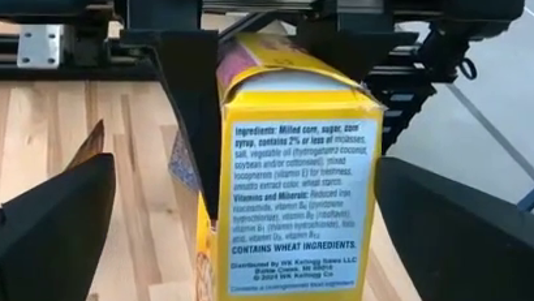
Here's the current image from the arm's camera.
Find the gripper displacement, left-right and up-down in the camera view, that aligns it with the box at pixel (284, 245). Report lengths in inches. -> 0.4 in to the right, then 0.8 in down
